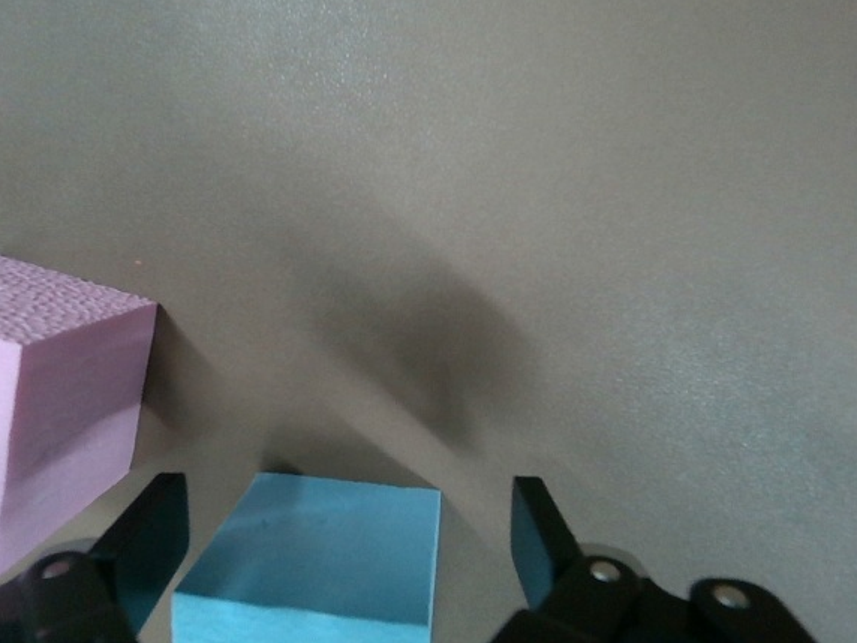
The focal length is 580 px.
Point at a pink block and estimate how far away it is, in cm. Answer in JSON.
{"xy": [26, 355], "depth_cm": 13.1}
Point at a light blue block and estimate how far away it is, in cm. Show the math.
Location: (318, 561)
Endpoints: (201, 559), (435, 559)
Size in pixels = 435 - 201 = 234 px
Real size ≈ 5.9 cm
Depth = focal length · real size / size in pixels = 580 · 5.9 / 234 = 14.6 cm
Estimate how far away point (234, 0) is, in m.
0.167
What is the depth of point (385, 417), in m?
0.181
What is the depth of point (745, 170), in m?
0.155
